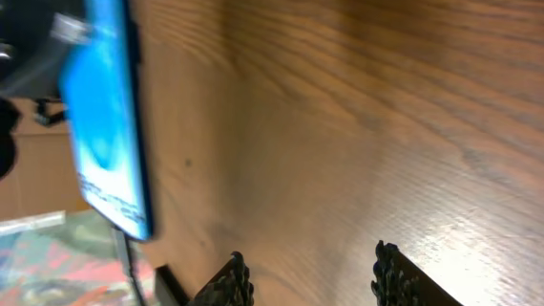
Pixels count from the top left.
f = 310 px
Q: Should the end effector go left or right so it's aligned with the phone?
A: left
Q: Wrist camera view: which way, up or down, to aim the gripper at the phone?
A: up
Q: How deep is the phone relative to the fingertips, in the gripper's pointing direction?
A: approximately 5.0cm
